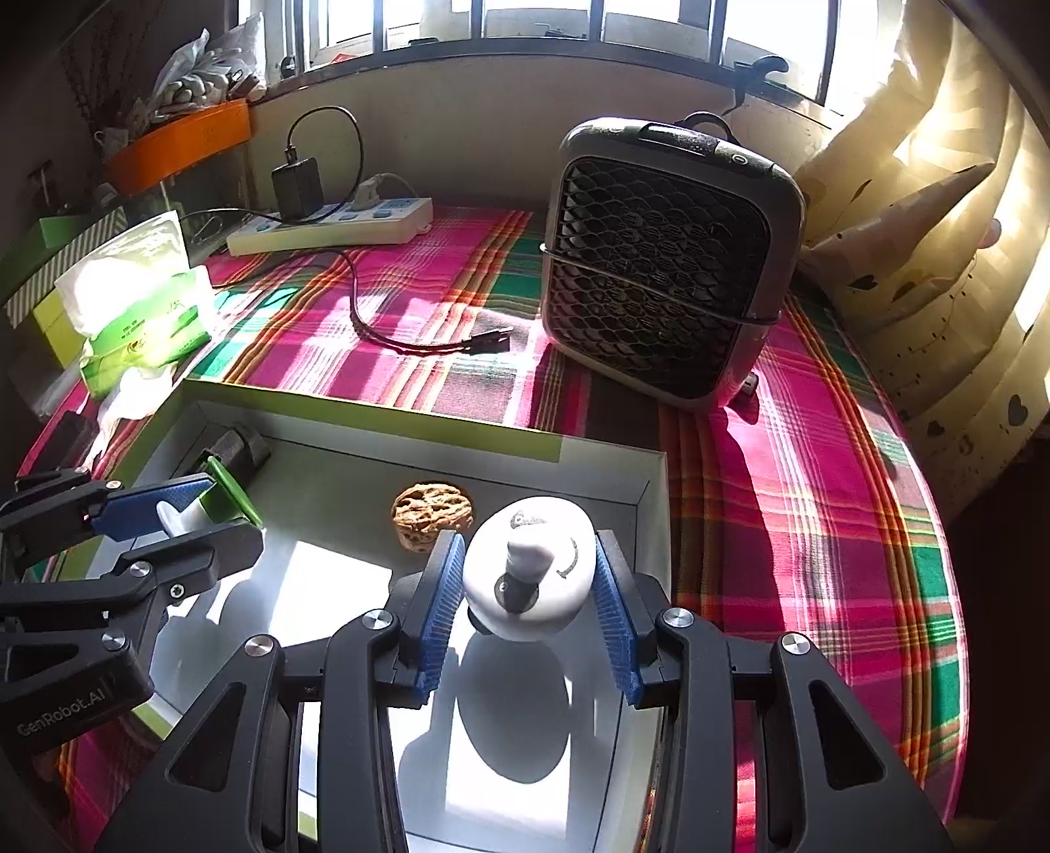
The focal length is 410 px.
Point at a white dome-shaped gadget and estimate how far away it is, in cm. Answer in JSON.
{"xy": [530, 558], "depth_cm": 9.9}
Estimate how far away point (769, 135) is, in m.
0.291
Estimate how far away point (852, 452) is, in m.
0.189
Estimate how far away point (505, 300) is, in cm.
26.6
